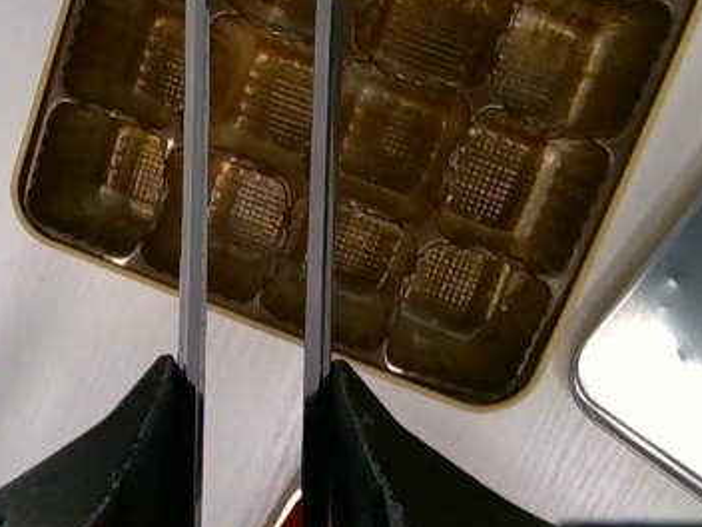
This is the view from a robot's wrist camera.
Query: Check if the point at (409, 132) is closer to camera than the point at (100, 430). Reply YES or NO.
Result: NO
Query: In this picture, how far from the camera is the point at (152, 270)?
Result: By my estimate, the point at (152, 270) is 25 cm from the camera.
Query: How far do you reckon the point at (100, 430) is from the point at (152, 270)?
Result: From the point at (100, 430) to the point at (152, 270) it is 15 cm.
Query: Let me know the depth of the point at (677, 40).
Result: By my estimate, the point at (677, 40) is 23 cm from the camera.
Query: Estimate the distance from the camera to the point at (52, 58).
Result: The distance between the lens and the point at (52, 58) is 24 cm.
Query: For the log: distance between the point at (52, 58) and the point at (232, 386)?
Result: A straight line from the point at (52, 58) to the point at (232, 386) would be 14 cm long.
